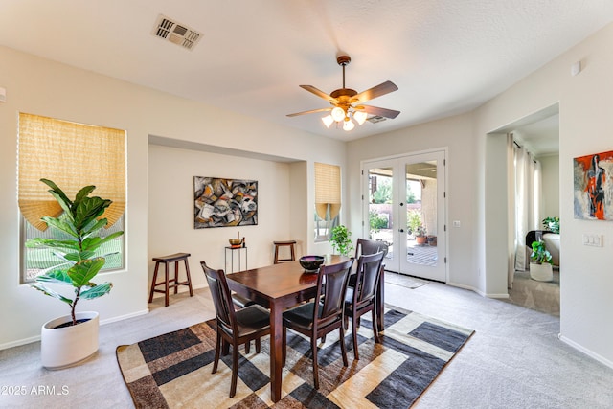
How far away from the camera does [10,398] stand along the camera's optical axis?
1.87 metres

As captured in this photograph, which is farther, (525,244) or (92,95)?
(525,244)

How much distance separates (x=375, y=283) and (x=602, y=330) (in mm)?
1977

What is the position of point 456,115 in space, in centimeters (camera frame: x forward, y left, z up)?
(437, -256, 152)

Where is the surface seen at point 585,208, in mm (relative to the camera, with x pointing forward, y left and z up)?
(2416, -2634, -36)

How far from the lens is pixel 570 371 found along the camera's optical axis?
7.03 feet

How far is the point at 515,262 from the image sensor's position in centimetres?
541

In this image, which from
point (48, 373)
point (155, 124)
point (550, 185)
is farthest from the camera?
point (550, 185)

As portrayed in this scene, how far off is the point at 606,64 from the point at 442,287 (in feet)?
11.1

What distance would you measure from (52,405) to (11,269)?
1.56 meters

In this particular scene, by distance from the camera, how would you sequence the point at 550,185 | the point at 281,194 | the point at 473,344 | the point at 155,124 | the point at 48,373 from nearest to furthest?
the point at 48,373
the point at 473,344
the point at 155,124
the point at 281,194
the point at 550,185

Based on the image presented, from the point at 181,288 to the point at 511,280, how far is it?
549 centimetres

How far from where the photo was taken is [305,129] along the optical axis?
5141 millimetres

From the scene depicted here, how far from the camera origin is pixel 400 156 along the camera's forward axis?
5.09m

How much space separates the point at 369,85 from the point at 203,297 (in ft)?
12.6

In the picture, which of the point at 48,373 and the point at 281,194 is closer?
the point at 48,373

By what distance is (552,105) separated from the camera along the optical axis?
2.78m

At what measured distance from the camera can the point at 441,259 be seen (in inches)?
181

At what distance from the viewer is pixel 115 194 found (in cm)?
313

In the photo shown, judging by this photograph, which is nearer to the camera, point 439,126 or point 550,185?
point 439,126

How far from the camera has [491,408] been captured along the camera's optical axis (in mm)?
1763

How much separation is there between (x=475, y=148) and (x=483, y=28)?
234 cm

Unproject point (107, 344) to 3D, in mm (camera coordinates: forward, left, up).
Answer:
(2590, 2010, -1414)
